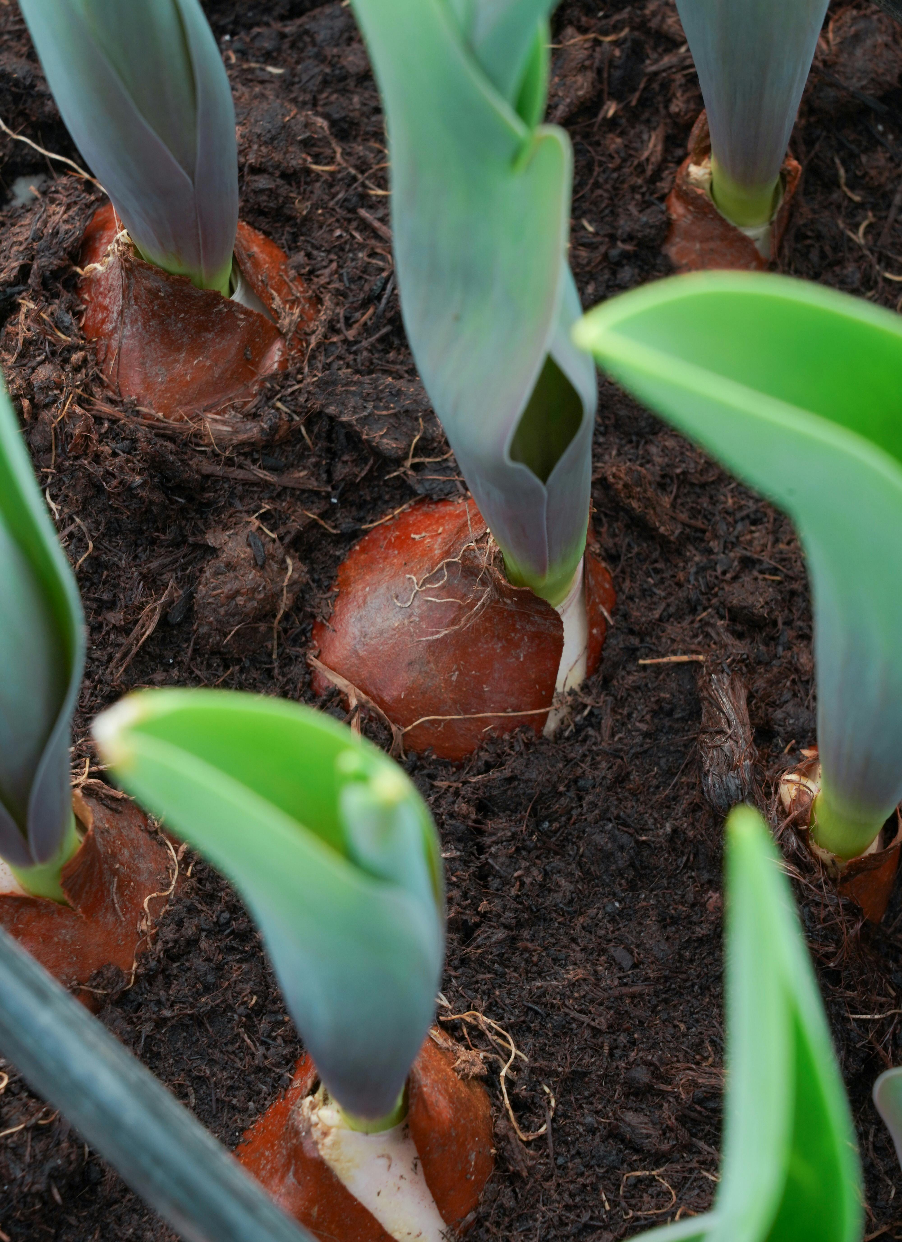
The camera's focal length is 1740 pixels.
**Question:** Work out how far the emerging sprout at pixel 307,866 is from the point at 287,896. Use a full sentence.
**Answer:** The distance of the emerging sprout at pixel 307,866 from the point at 287,896 is about 0.3 inches.

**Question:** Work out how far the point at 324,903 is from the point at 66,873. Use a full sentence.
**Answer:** The distance of the point at 324,903 from the point at 66,873 is about 4.3 inches.

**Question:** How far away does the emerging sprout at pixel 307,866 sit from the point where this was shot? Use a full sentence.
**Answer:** From where the picture was taken, the emerging sprout at pixel 307,866 is about 9.0 inches away.

